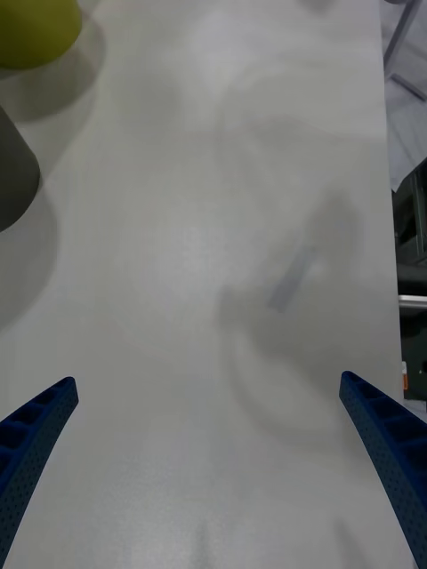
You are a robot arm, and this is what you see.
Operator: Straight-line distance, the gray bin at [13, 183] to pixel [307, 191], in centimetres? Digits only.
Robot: 34.1
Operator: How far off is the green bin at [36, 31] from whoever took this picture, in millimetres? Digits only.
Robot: 458
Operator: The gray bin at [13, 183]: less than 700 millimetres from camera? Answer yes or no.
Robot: Yes.
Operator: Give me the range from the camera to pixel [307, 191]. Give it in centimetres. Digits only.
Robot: 41.1
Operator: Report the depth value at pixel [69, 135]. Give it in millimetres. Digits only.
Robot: 460
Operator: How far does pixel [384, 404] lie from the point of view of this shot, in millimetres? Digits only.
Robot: 119
